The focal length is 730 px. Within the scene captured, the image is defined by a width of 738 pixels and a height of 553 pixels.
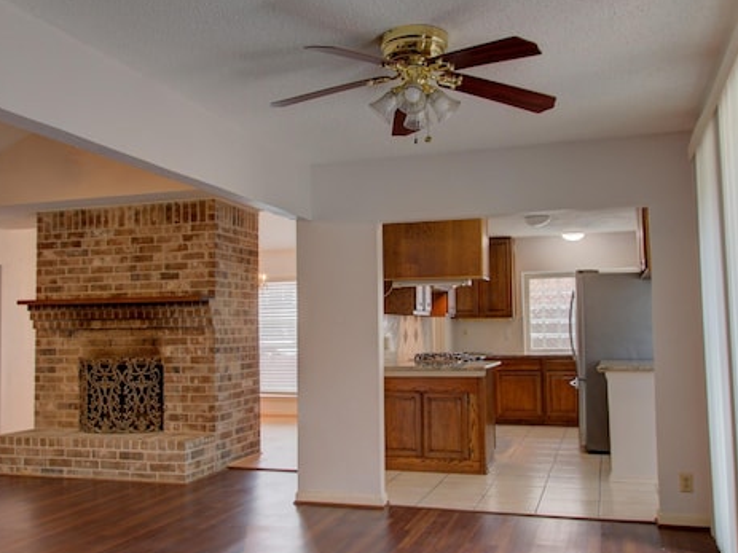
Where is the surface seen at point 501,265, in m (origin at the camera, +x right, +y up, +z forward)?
(1.70, 0.14, 9.49)

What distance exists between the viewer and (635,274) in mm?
7219

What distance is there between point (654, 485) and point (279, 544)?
118 inches

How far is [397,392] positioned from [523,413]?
333cm

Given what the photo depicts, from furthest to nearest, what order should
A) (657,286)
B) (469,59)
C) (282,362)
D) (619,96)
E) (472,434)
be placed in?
(282,362) > (472,434) > (657,286) > (619,96) > (469,59)

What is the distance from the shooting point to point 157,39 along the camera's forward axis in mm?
2930

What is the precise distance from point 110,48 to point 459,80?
145 cm

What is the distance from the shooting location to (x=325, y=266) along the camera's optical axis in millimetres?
5169

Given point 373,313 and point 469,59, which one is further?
point 373,313

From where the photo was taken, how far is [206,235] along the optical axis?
6335 millimetres

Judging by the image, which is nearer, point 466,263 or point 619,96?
point 619,96

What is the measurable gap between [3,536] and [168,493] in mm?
1347

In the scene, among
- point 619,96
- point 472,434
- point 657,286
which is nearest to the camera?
point 619,96

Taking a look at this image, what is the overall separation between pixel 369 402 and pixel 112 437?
253 cm

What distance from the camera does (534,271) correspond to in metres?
9.77

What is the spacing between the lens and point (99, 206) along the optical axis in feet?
21.3

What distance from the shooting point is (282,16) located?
2.75 m

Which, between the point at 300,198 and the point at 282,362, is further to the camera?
the point at 282,362

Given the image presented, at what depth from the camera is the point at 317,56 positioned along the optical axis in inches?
125

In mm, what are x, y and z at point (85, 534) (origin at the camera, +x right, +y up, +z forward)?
(-1715, -1561, 4355)

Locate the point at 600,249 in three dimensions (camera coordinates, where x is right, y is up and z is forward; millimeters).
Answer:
(2985, 350, 9547)

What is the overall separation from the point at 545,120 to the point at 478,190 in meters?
0.78

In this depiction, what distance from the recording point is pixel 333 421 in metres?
5.08
